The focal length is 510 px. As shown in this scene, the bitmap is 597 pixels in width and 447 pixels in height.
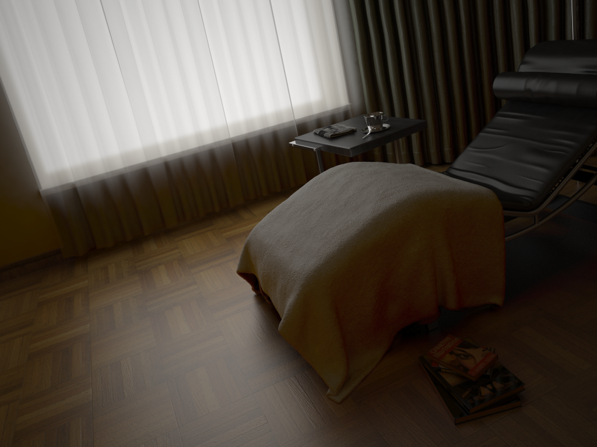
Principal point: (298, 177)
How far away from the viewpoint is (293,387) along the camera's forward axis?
5.62 ft

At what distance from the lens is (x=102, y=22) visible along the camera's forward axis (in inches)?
115

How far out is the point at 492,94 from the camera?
3.30 m

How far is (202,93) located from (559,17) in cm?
214

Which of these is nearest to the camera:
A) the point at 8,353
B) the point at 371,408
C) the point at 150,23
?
the point at 371,408

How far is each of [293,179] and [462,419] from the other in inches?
88.9

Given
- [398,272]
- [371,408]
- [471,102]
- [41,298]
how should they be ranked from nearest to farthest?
[371,408] < [398,272] < [41,298] < [471,102]

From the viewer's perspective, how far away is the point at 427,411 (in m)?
1.50

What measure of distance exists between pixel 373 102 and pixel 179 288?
73.0 inches

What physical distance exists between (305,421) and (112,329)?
1.13 metres

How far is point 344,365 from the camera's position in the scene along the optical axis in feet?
5.42

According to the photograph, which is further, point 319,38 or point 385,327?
point 319,38

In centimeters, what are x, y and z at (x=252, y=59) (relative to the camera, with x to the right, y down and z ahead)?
(-29, -75, 326)

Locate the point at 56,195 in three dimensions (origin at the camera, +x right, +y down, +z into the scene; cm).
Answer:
(-141, 11, 300)

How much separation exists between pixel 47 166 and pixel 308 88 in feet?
5.51

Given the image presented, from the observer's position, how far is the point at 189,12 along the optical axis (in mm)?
3064

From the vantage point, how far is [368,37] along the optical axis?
3.45m

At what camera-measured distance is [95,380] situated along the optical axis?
6.45 ft

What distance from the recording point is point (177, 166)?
3.24 meters

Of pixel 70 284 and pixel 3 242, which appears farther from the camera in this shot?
pixel 3 242

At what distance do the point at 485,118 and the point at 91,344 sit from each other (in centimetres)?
265

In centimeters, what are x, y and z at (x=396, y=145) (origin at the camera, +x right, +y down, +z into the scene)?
(56, -18, 291)

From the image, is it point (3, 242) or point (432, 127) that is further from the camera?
point (432, 127)
